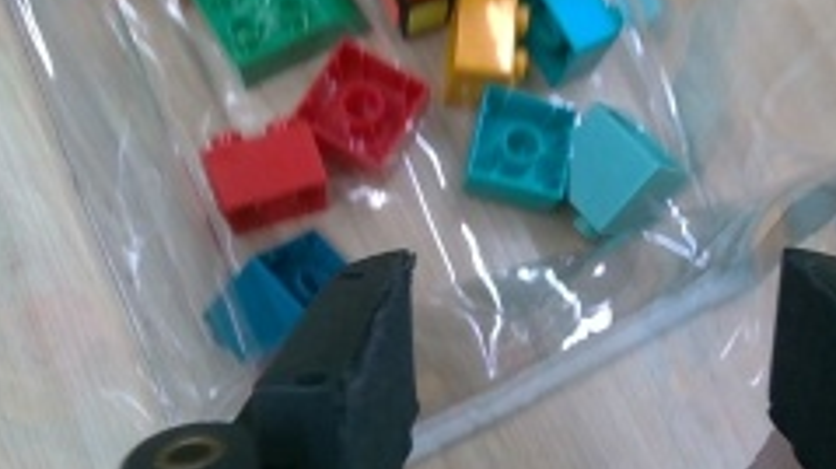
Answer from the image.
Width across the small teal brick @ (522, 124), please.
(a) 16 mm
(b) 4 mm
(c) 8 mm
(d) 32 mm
d
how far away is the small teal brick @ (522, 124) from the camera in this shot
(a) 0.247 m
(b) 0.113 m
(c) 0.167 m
a
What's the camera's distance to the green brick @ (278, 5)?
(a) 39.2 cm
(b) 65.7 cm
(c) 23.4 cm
c
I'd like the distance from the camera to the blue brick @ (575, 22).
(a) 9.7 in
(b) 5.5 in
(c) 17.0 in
a
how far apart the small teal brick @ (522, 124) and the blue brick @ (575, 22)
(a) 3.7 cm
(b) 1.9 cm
a
